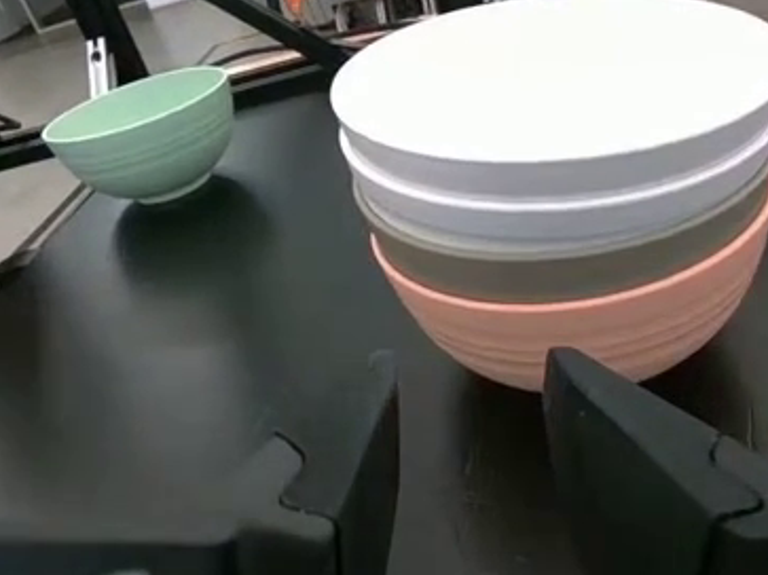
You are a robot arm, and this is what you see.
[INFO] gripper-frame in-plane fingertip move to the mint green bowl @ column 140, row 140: left 20 cm, down 4 cm
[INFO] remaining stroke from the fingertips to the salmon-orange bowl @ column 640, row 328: 9 cm
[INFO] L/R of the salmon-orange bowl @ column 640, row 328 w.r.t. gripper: right
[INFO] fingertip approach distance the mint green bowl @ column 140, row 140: 39 cm
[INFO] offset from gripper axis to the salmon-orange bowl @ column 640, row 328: right 6 cm, down 3 cm
